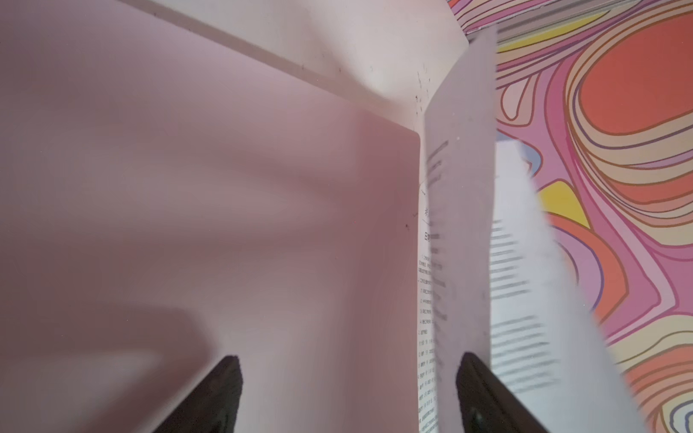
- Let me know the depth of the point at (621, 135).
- It's 502 millimeters away.
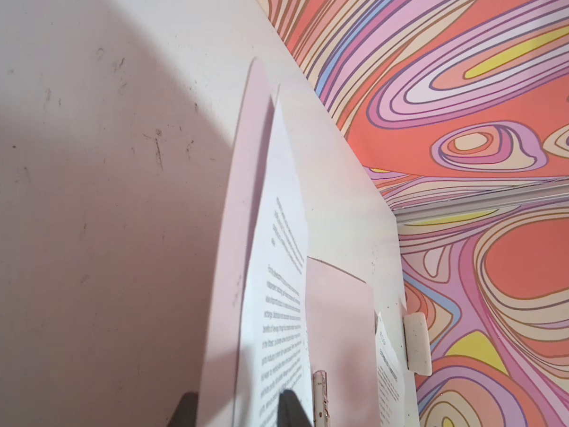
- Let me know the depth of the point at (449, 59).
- It's 490 millimeters away.
